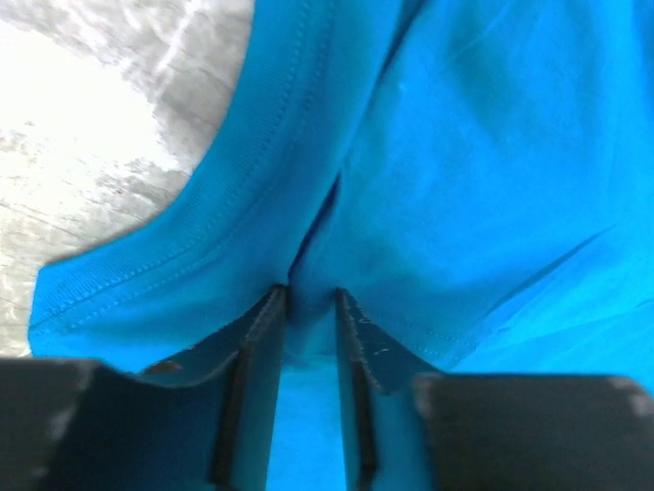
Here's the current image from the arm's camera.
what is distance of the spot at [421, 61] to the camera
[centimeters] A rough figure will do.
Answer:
Approximately 12 centimeters.
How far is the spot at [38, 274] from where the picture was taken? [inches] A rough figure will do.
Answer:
Approximately 5 inches.
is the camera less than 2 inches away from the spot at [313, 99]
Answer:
Nope.
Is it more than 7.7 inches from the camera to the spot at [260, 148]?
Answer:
Nope.
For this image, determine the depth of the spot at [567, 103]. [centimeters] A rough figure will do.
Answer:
Approximately 13 centimeters.
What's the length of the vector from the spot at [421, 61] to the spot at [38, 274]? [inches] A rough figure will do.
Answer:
Approximately 5 inches.
